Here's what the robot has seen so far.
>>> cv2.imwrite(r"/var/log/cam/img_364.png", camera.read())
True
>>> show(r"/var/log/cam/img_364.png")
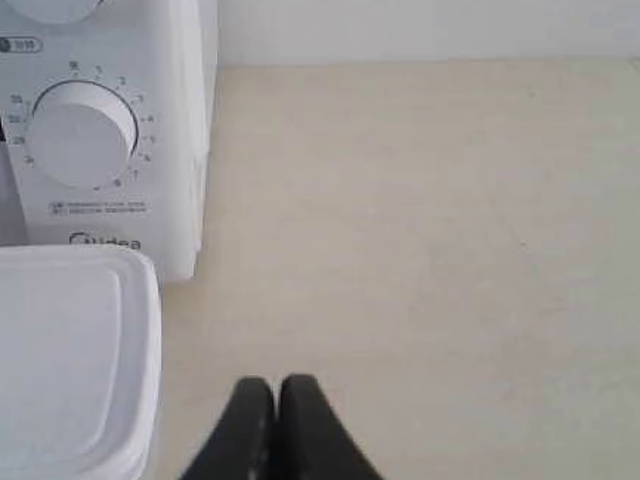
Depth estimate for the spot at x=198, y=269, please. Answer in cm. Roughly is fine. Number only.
42
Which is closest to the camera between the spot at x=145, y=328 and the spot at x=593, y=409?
spot at x=145, y=328
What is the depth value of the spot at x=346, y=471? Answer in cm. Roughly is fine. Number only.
9
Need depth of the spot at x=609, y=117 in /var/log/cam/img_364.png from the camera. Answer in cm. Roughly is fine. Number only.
59
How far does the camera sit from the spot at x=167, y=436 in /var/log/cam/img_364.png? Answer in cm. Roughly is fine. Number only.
32
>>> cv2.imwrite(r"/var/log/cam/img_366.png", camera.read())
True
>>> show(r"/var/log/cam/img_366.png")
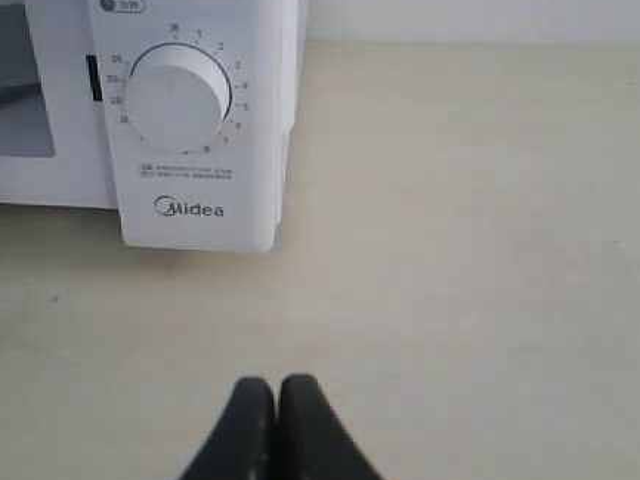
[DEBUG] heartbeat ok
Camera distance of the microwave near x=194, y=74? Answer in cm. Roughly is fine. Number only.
30
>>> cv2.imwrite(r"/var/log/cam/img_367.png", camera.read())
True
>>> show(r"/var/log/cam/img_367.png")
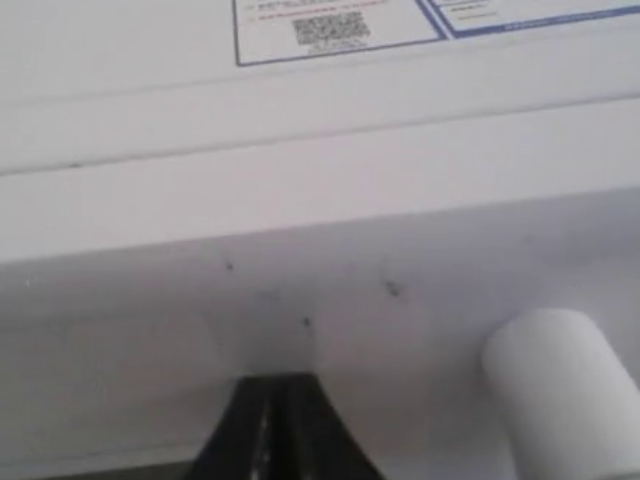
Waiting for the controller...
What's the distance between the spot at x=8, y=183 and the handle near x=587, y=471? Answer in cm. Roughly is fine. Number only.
10
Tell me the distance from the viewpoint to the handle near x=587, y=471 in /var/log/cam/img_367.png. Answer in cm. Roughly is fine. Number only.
10
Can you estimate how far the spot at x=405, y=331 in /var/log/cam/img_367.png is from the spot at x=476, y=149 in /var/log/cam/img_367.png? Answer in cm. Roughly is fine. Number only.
3
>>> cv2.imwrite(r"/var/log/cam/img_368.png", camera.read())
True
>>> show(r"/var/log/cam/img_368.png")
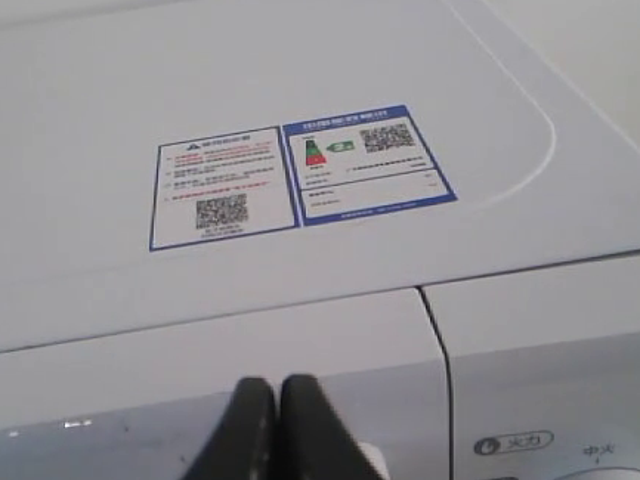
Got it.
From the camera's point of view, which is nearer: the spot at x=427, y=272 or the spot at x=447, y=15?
spot at x=427, y=272
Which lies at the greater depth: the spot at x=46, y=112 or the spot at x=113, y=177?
spot at x=46, y=112
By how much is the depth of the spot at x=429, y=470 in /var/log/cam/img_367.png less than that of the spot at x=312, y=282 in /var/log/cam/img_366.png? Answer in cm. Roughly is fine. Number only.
25
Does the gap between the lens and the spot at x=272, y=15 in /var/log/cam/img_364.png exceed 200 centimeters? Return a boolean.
False
